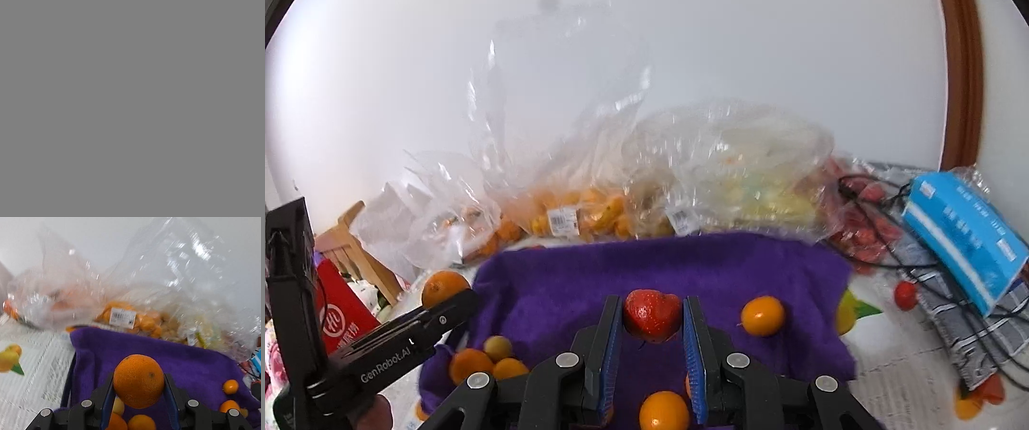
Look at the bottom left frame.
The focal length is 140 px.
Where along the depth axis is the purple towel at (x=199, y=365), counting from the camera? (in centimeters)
26.8 centimeters or so.

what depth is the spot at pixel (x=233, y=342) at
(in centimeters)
Looks like 26.4 centimeters.

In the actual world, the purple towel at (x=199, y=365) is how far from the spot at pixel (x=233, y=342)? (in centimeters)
My estimate is 10.4 centimeters.

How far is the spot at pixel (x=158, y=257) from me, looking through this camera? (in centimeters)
Around 20.6 centimeters.

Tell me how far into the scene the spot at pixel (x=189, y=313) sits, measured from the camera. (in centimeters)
Roughly 27.2 centimeters from the viewpoint.

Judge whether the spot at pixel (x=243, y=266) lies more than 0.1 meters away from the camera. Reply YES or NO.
YES

